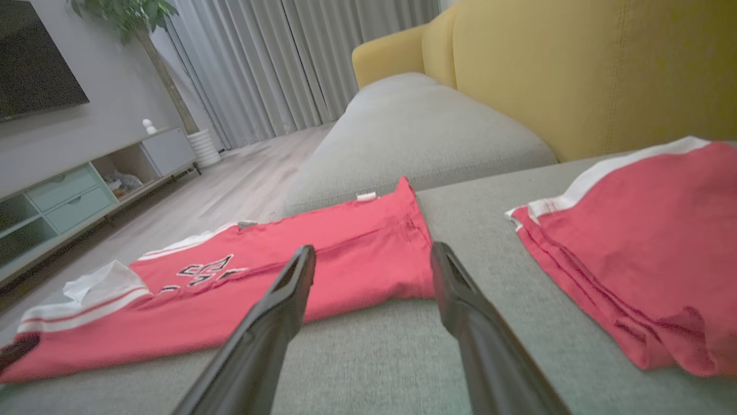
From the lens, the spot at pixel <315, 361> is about 18 cm away.
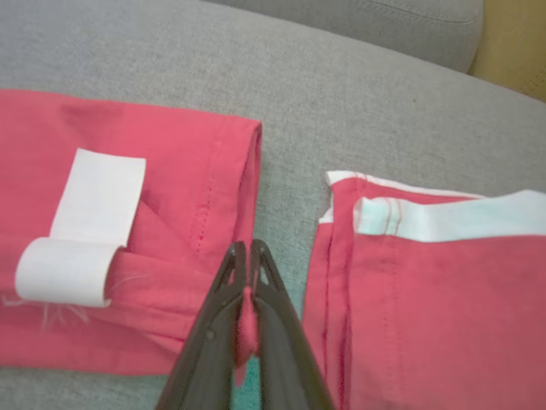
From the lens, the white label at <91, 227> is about 9 cm away.
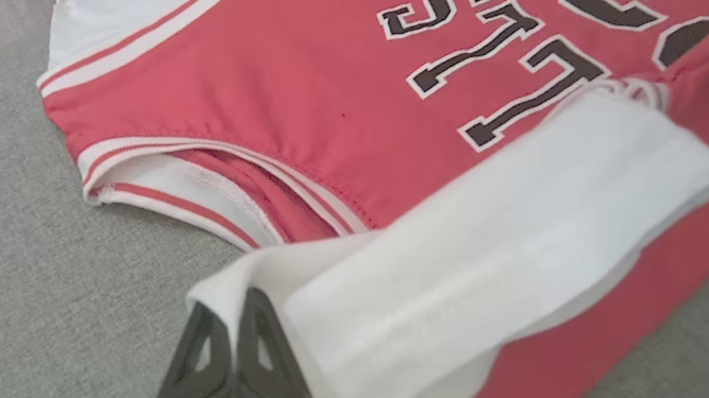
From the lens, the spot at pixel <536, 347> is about 17 cm away.
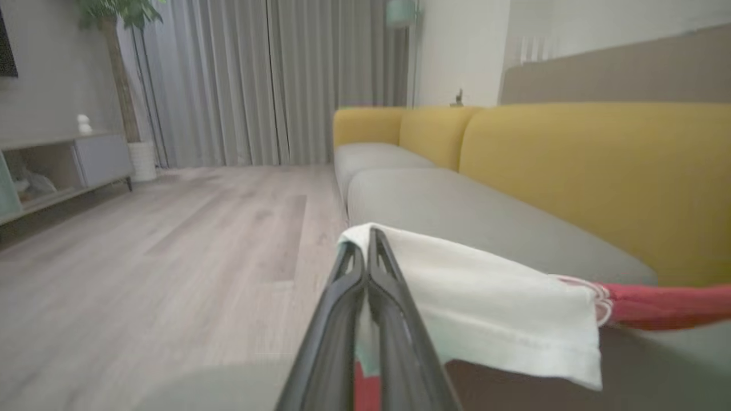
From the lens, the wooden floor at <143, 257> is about 123 cm away.
